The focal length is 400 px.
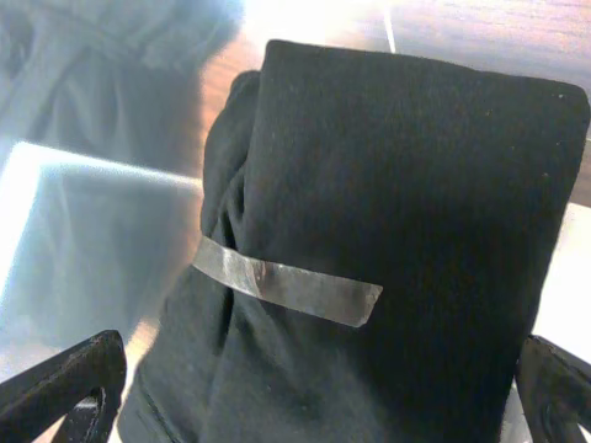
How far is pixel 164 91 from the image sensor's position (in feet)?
0.770

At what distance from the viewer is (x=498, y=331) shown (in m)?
0.102

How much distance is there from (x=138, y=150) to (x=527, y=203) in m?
0.205

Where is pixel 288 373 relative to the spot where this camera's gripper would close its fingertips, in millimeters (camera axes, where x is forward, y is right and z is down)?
(32, -8, 14)

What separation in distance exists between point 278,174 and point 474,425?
90mm

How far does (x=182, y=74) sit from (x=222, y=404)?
0.591ft

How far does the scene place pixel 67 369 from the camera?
7.7 centimetres

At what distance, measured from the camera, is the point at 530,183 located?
10.4 cm

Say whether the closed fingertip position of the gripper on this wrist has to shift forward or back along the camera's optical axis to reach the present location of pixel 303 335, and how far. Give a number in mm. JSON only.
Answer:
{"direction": "forward", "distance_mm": 30}

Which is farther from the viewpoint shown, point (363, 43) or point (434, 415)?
point (363, 43)

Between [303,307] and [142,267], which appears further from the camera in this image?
[142,267]

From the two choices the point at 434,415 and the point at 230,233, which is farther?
the point at 230,233

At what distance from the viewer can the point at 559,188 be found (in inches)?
4.14

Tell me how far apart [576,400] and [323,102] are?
0.323 feet

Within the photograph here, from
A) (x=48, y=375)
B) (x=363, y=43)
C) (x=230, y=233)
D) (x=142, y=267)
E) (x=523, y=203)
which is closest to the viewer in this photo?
(x=48, y=375)

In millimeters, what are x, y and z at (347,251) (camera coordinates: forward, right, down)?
(120, 16, 9)

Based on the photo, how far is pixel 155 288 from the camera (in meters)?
0.223

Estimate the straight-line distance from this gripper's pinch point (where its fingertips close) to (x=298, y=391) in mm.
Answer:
37

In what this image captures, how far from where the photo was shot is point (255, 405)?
128 mm

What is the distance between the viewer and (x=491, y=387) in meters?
0.102

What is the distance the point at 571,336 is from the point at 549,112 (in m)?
0.083

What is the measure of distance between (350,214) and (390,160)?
2.0 cm

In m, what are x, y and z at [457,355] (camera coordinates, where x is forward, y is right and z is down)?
(0.105, 0.044, 0.036)

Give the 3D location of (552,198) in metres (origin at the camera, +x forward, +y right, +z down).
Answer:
(0.104, 0.070, -0.006)

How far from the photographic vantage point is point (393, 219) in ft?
0.377

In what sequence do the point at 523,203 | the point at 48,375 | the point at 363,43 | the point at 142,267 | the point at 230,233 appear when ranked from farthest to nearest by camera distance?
the point at 142,267, the point at 363,43, the point at 230,233, the point at 523,203, the point at 48,375

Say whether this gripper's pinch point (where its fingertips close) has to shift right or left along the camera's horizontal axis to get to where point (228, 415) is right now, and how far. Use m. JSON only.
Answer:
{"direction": "left", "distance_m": 0.028}
